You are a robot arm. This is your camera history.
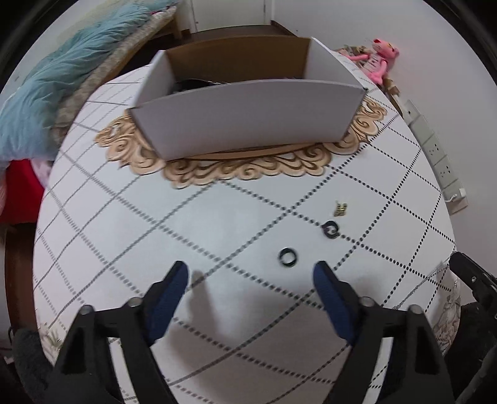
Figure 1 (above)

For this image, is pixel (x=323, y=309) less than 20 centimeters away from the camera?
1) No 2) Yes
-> 2
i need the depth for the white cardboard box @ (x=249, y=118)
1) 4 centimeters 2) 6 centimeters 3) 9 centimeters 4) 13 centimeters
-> 4
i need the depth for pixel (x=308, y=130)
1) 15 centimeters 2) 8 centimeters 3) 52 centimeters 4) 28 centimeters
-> 1
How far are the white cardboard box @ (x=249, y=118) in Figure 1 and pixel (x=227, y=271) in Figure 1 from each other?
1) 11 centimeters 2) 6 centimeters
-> 1
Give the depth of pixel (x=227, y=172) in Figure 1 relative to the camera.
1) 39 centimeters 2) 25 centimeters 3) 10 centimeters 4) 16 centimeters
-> 4
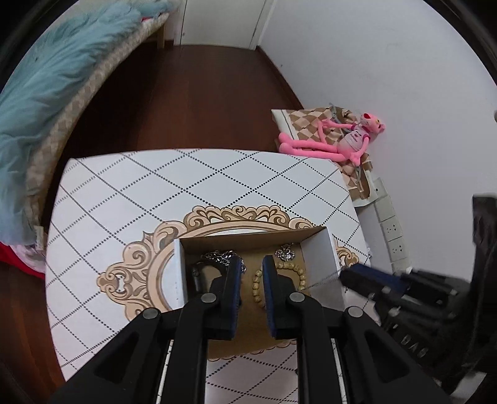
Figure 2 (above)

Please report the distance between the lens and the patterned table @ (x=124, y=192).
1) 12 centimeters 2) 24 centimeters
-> 2
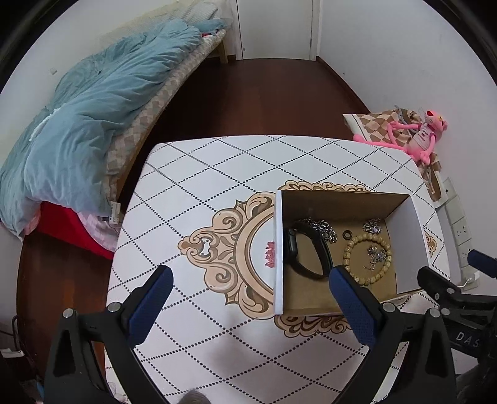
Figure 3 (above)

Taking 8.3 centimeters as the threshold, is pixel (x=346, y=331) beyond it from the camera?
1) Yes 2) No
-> 1
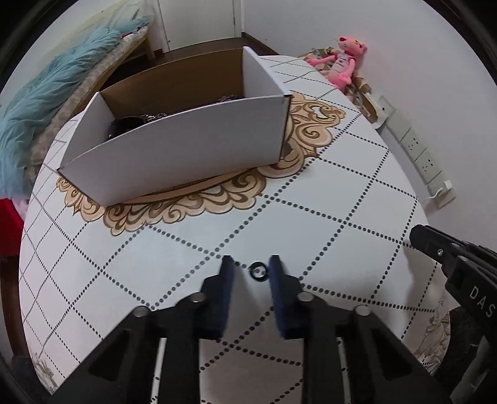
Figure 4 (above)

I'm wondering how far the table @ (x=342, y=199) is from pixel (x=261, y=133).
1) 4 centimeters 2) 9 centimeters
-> 2
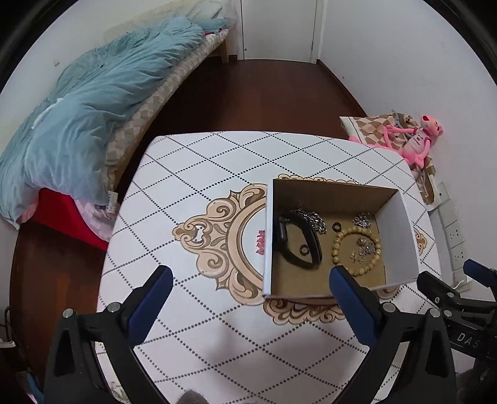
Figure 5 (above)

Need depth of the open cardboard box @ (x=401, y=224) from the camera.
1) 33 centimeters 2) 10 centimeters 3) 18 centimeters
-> 3
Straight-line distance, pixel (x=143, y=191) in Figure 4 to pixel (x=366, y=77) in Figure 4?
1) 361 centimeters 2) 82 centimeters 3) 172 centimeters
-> 2
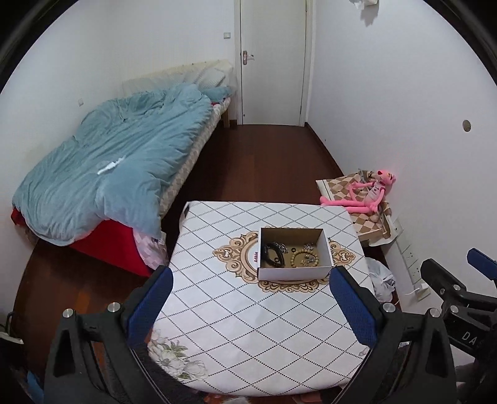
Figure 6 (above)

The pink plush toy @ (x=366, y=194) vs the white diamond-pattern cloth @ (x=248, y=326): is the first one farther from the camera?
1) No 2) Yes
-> 2
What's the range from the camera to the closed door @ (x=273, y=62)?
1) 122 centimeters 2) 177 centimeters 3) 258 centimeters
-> 2
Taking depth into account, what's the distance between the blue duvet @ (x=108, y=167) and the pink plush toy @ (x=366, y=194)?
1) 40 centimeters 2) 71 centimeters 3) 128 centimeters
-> 3
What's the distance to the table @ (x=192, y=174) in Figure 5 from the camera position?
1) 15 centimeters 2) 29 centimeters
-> 2
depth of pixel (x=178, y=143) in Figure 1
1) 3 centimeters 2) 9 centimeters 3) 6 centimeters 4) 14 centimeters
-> 4
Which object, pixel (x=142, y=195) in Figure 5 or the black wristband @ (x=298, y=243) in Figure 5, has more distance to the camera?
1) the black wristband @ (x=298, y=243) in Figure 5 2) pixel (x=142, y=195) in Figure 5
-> 2
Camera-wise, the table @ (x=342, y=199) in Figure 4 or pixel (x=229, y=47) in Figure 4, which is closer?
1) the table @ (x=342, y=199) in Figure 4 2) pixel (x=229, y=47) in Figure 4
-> 1
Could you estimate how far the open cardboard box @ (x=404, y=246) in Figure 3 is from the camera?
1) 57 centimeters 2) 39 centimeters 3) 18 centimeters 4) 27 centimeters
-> 3
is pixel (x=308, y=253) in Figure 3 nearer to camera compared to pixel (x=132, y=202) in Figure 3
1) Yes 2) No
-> 1
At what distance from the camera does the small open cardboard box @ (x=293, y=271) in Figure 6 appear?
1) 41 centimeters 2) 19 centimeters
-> 1
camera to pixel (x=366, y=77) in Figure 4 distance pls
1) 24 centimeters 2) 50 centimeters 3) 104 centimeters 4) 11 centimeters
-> 2
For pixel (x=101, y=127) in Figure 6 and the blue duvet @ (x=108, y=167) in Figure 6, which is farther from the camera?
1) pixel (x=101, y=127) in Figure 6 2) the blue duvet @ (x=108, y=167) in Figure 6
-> 1
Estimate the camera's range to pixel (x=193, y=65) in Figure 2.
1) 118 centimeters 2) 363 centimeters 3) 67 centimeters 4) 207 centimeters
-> 1
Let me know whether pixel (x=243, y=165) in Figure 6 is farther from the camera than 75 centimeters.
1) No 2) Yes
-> 2
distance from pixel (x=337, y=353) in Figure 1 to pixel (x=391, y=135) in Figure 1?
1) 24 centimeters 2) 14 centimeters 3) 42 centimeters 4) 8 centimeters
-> 1
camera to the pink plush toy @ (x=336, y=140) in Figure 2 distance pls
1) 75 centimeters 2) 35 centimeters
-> 1
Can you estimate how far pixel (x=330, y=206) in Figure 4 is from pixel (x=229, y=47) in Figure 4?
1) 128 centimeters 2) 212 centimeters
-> 2
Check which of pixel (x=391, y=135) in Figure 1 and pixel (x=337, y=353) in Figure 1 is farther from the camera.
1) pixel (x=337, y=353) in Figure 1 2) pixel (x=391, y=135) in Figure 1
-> 2
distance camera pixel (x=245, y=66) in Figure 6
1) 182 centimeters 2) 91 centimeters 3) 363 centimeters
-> 1
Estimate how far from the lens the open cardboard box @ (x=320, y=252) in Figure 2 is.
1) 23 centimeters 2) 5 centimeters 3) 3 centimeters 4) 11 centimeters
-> 1
